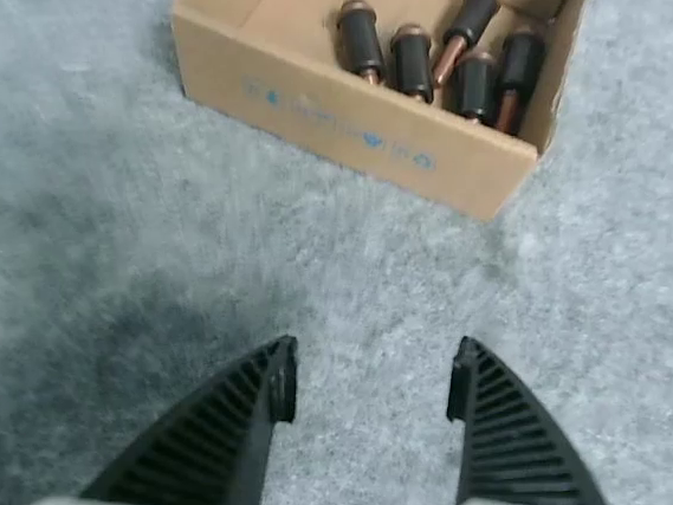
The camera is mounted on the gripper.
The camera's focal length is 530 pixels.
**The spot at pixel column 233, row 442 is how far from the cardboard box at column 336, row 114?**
Measured in 3D, the distance from the cardboard box at column 336, row 114 to the spot at pixel column 233, row 442 is 0.153 m.

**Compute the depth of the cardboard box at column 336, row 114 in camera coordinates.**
The depth of the cardboard box at column 336, row 114 is 0.217 m.

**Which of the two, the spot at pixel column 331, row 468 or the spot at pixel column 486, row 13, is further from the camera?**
Of the spot at pixel column 331, row 468 and the spot at pixel column 486, row 13, the camera is farther from the spot at pixel column 486, row 13.

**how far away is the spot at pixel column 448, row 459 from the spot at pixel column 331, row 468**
Measured point to point, the spot at pixel column 331, row 468 and the spot at pixel column 448, row 459 are 0.043 m apart.

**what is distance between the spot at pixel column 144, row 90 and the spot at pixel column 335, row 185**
The distance of the spot at pixel column 144, row 90 from the spot at pixel column 335, row 185 is about 0.098 m.

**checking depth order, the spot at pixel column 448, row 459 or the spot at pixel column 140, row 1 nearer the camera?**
Of the spot at pixel column 448, row 459 and the spot at pixel column 140, row 1, the one in front from the camera's view is the spot at pixel column 448, row 459.

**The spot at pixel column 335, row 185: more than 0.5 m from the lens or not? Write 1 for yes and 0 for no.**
0

